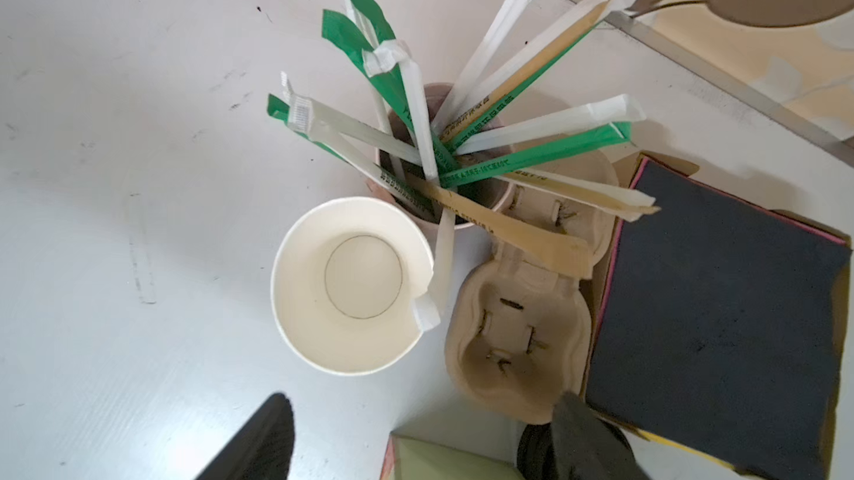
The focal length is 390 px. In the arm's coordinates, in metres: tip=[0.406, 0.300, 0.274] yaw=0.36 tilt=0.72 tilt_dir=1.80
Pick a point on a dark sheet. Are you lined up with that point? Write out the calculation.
Dark sheet: at (716, 363)
Spot straight below the gripper: (385, 333)
Gap right in the image: about 0.268 m
Gap up in the image: about -0.018 m
Image right, in the arm's axes = (cos(yaw), sin(yaw)) = (cos(0.36), sin(0.36)) = (0.936, 0.352)
Image up, in the arm's axes = (-sin(yaw), cos(yaw)) = (-0.352, 0.936)
Move = gap right * image right + gap up * image up = 0.268 * (0.936, 0.352) + (-0.018) * (-0.352, 0.936) = (0.257, 0.077) m
New position = tip + move = (0.406, 0.300) + (0.257, 0.077) = (0.663, 0.377) m
Length of the move = sqrt(0.257^2 + 0.077^2) = 0.268 m
Lined up (within 0.02 m)? 0.268 >= 0.02, so no
